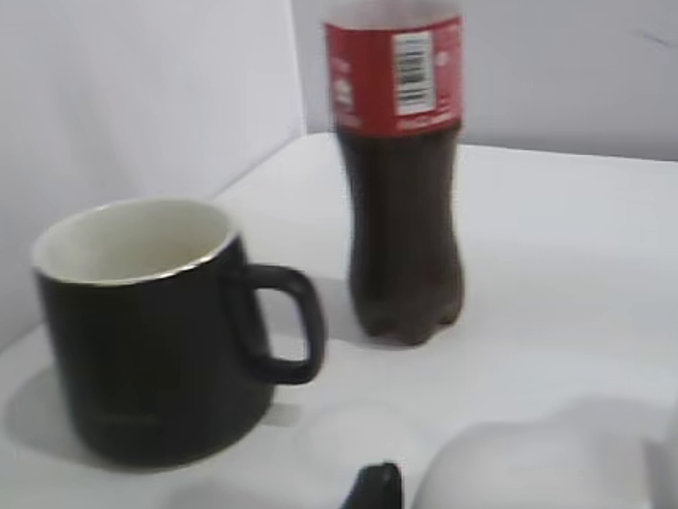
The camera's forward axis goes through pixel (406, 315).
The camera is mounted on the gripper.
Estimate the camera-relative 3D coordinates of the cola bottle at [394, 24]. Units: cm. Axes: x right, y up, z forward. (-0.5, 11.9, 32.1)
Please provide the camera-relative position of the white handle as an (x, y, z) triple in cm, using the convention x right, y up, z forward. (1.5, -1.9, 8.9)
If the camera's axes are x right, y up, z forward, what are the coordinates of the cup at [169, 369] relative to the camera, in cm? (-9.3, -2.1, 30.6)
